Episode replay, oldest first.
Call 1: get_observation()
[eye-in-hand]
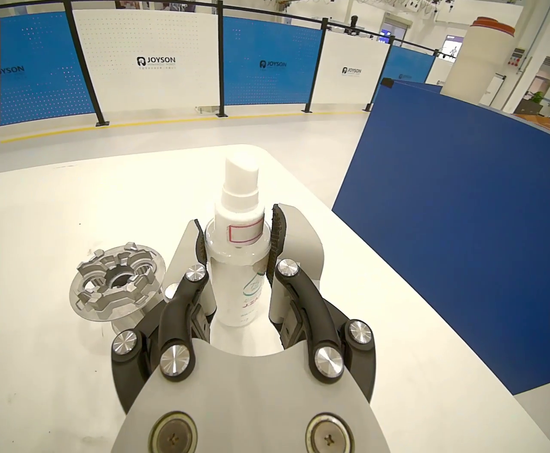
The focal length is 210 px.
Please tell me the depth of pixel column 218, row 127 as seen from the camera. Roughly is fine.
2.3 m
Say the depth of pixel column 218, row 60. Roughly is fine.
2.3 m
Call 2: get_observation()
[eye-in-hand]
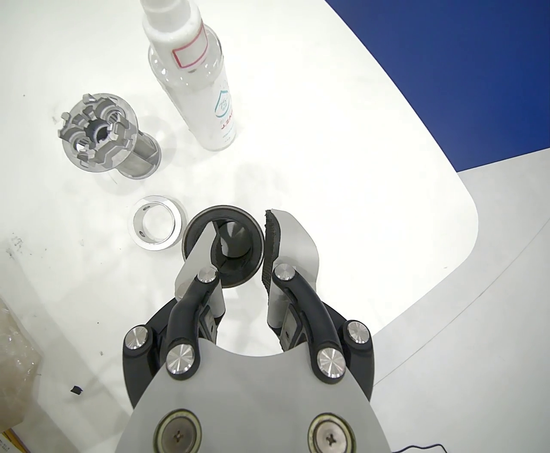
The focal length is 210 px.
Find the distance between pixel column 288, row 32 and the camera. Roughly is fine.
0.2 m
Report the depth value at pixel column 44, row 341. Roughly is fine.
0.2 m
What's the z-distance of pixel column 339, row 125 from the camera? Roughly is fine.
0.2 m
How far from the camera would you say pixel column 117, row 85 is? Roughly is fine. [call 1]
2.0 m
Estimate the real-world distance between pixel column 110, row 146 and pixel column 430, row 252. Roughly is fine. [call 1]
2.3 m
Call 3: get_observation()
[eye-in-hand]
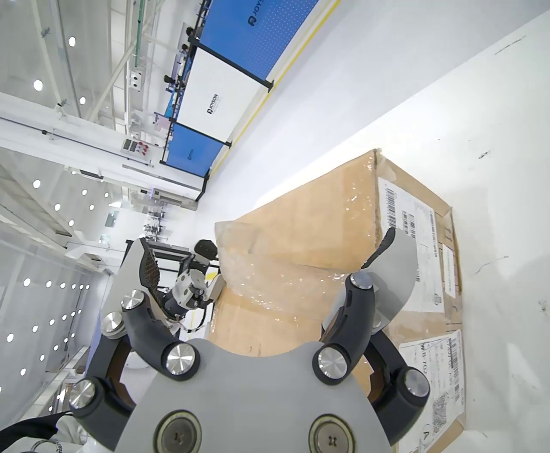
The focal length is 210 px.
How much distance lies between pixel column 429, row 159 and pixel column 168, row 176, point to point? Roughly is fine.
4.5 m
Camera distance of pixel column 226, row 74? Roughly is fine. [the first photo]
2.4 m
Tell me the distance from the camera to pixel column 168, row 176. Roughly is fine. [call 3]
4.1 m
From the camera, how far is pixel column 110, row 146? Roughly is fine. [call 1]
1.8 m
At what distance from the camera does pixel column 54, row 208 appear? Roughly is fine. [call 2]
0.2 m
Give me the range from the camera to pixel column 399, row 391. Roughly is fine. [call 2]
0.8 m
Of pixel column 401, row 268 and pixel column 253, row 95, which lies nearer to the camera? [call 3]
pixel column 401, row 268
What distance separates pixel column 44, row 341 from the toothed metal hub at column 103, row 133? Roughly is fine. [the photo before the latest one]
0.2 m
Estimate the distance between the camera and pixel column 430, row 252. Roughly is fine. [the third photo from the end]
0.4 m
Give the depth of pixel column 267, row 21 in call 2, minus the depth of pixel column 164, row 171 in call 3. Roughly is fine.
-3.9 m
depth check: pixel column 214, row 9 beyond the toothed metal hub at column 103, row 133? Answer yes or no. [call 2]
yes
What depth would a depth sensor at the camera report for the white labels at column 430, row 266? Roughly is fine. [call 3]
0.2 m
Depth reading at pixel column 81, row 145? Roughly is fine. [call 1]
1.8 m
